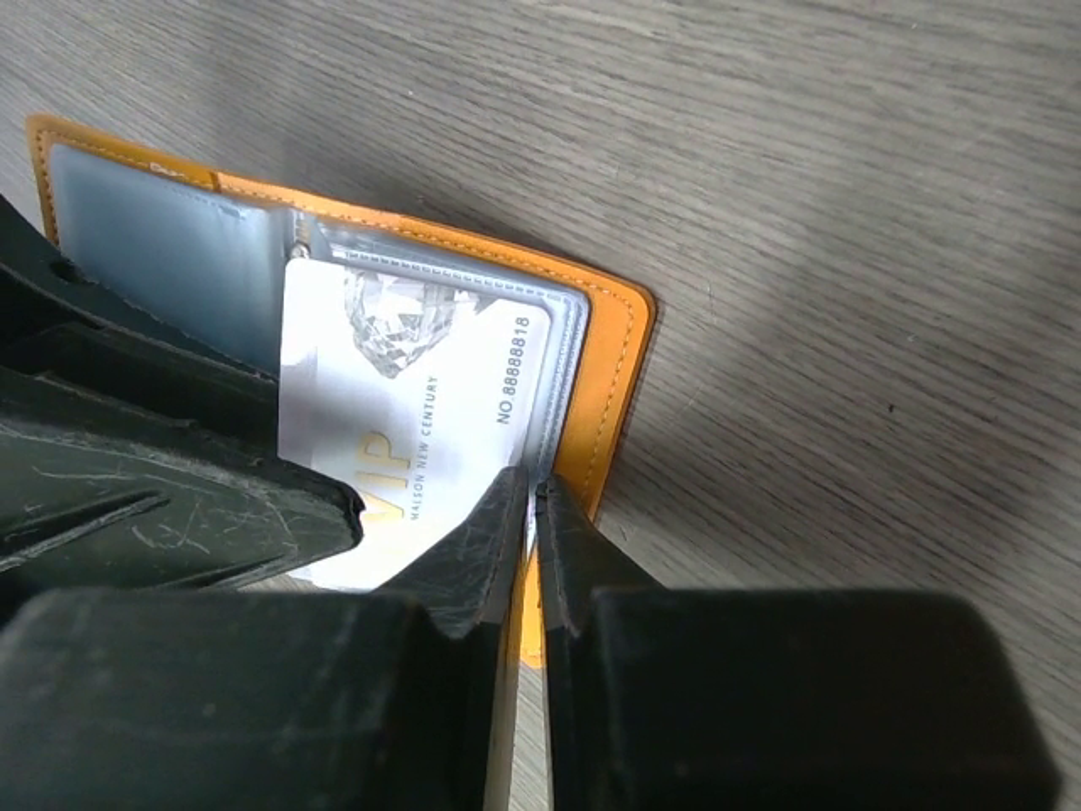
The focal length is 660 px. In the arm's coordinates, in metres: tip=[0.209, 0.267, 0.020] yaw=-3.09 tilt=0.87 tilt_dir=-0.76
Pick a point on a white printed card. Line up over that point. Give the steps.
White printed card: at (423, 389)
Where the gripper would land: (533, 483)
Offset right in the picture ≈ -0.019 m
Offset up in the picture ≈ 0.022 m
Picture right, in the arm's axes = (cos(yaw), sin(yaw)) = (cos(-3.09), sin(-3.09)) = (-0.999, -0.052)
Picture up, in the arm's axes = (-sin(yaw), cos(yaw)) = (0.052, -0.999)
Move = offset right × picture right + offset up × picture up = -0.019 × (-0.999, -0.052) + 0.022 × (0.052, -0.999) = (0.020, -0.021) m
New position = tip + move = (0.209, 0.267) + (0.020, -0.021) = (0.229, 0.246) m
Length of the move = √(0.020² + (-0.021)²) = 0.029 m
Lined up to begin with (within 0.02 m)? 0.029 ≥ 0.02, so no
